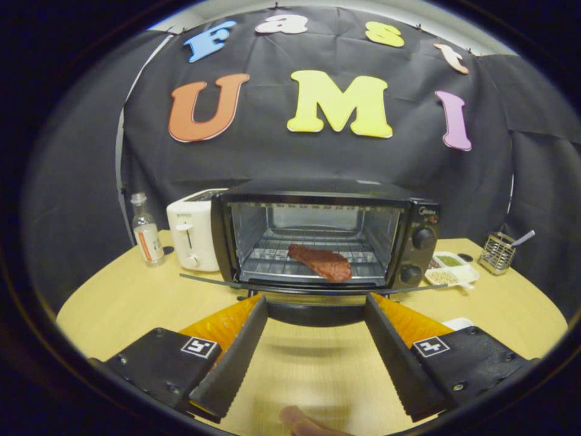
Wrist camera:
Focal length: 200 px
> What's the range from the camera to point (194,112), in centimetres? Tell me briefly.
The z-distance from the camera to point (194,112) is 54.6 centimetres.
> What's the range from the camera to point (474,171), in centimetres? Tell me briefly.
The z-distance from the camera to point (474,171) is 52.6 centimetres.
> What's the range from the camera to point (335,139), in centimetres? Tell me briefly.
The z-distance from the camera to point (335,139) is 57.0 centimetres.
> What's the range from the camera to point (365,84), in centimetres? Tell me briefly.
The z-distance from the camera to point (365,84) is 50.6 centimetres.
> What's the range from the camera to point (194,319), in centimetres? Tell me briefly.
The z-distance from the camera to point (194,319) is 25.0 centimetres.
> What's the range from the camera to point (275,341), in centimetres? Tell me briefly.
The z-distance from the camera to point (275,341) is 21.8 centimetres.
